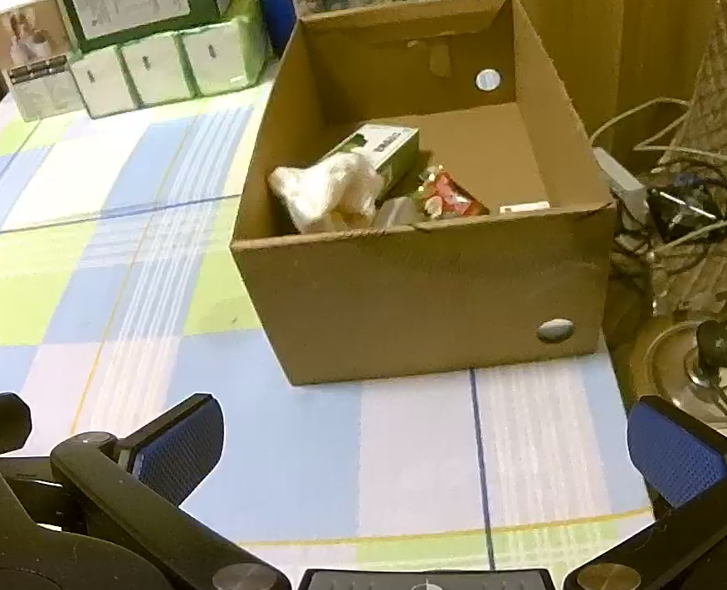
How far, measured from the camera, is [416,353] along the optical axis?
395 mm

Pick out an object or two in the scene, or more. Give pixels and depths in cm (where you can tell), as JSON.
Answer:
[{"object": "pot lid", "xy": [718, 367], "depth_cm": 48.9}, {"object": "red wrapper", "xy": [450, 202]}, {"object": "green-and-white carton", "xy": [383, 148]}, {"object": "open cardboard box", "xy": [429, 284], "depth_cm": 34.9}, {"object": "white cloth", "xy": [318, 189], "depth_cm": 38.5}]

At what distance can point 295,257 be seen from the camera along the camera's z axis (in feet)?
1.109

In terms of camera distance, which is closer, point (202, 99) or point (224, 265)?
point (224, 265)

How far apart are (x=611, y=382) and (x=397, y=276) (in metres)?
0.161

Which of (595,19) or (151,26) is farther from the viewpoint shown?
(595,19)

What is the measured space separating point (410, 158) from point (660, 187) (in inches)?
22.73

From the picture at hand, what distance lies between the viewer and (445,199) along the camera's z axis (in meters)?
0.501

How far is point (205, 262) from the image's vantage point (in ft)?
1.762

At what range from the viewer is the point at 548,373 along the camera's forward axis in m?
0.395

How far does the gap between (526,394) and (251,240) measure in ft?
0.648

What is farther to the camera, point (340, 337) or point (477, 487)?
point (340, 337)

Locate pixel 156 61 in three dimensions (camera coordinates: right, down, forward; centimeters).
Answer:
(-26.6, -28.7, 71.3)

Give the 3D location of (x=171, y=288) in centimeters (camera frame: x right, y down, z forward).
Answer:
(-16.7, -0.4, 52.2)

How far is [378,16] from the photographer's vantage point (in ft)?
1.810

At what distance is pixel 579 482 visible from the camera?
33.9 centimetres

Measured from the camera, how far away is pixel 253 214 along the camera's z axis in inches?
14.95

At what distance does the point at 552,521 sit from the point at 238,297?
11.77 inches
